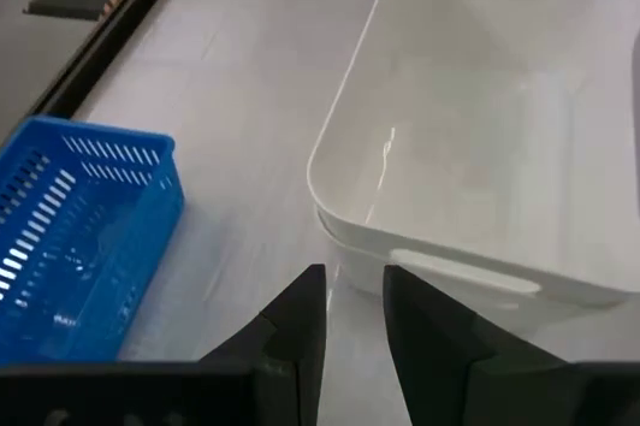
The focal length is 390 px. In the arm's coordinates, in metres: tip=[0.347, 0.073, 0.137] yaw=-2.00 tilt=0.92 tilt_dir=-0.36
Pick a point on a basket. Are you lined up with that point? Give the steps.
Basket: pixel (53, 238)
Where the gripper would land if lowered straight down: (359, 372)
Error right in the picture ≈ -0.214 m
Error up in the picture ≈ 0.091 m
Picture right, in the arm's axes = (cos(yaw), sin(yaw)) = (cos(-2.00), sin(-2.00)) = (-0.416, -0.909)
Picture up, in the arm's axes = (-sin(yaw), cos(yaw)) = (0.909, -0.416)
Move = error right × picture right + error up × picture up = -0.214 × (-0.416, -0.909) + 0.091 × (0.909, -0.416) = (0.172, 0.157) m
Target = tip + move = (0.347, 0.073) + (0.172, 0.157) = (0.519, 0.230) m
Length of the move = √(0.172² + 0.157²) = 0.233 m
Lined up (within 0.02 m)? 0.233 ≥ 0.02, so no
